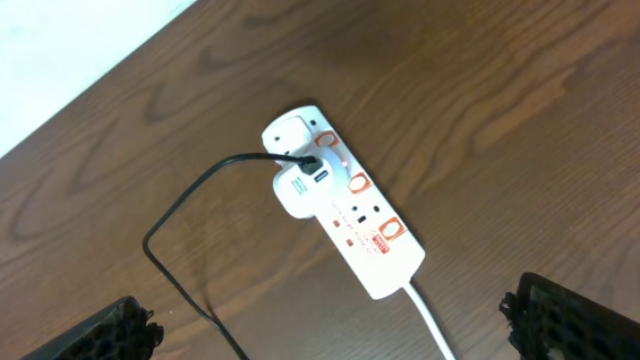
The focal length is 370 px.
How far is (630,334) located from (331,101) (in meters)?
0.365

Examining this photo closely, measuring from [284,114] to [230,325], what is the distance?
231 millimetres

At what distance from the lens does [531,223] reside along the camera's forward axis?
34.4 cm

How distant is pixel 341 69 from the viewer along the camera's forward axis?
0.406 metres

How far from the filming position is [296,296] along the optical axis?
38.0 centimetres

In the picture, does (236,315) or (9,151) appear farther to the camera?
(9,151)

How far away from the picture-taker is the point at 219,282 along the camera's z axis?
0.400 meters

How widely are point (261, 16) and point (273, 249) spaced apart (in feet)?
0.895

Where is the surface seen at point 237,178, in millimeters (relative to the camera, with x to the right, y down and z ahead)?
(-93, -2, 413)

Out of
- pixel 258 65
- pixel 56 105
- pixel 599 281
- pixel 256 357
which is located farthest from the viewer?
pixel 56 105

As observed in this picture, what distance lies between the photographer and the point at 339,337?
14.38 inches

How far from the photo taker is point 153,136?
1.456ft

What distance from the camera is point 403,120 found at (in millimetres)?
384

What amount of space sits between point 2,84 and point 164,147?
0.195 meters

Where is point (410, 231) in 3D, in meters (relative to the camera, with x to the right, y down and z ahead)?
(0.090, 0.051, 0.365)

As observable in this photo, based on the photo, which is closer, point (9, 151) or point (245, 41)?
point (245, 41)

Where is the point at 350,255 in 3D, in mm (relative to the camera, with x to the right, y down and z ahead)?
(29, 71, 348)

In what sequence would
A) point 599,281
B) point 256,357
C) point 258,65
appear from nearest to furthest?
point 599,281
point 256,357
point 258,65

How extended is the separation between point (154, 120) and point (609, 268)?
0.499 m

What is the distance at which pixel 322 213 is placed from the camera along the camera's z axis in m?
0.359

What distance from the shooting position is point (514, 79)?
36.5 centimetres

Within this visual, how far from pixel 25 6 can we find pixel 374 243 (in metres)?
0.417

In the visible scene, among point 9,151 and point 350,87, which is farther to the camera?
point 9,151
